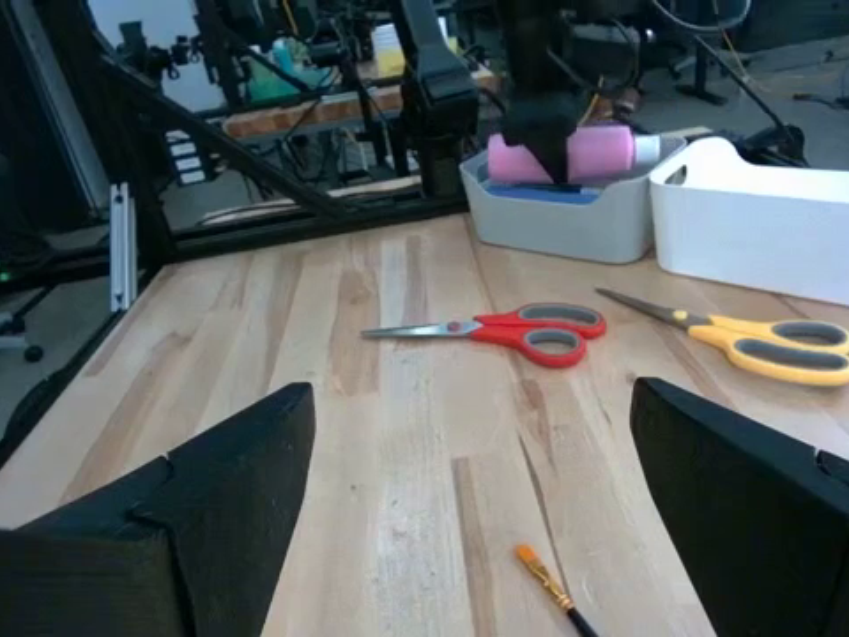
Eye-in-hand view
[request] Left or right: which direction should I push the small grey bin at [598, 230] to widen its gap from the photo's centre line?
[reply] right
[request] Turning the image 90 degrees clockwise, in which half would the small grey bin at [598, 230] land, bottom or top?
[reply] bottom
